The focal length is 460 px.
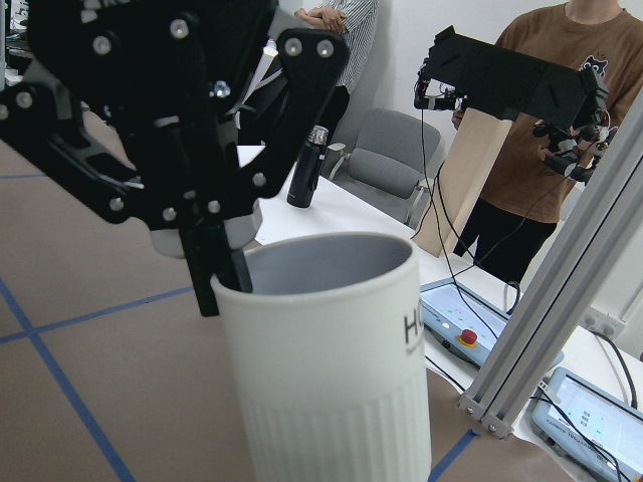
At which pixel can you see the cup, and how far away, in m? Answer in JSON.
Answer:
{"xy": [336, 382], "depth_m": 0.185}

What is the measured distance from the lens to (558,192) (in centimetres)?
147.3

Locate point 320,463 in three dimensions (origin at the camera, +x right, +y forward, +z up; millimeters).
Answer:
(-1, 197, -95)

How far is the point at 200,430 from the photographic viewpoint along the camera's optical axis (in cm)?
47.0

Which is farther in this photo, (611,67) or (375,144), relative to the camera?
(375,144)

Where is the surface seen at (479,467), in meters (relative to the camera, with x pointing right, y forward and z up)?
(0.179, 0.531, -0.261)

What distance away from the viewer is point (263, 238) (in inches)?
43.22

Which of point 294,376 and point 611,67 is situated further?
point 611,67

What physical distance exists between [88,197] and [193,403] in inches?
14.12

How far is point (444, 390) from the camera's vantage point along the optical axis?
62.9cm

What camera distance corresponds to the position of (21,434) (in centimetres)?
41.4

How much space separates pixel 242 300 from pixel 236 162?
0.187ft

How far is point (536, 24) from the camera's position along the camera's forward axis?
1493 mm

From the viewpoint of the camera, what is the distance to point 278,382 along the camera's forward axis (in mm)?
189

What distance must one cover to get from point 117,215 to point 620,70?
1597 millimetres

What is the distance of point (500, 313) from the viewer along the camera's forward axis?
1035mm

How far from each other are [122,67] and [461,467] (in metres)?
0.529

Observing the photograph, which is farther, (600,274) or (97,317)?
(97,317)
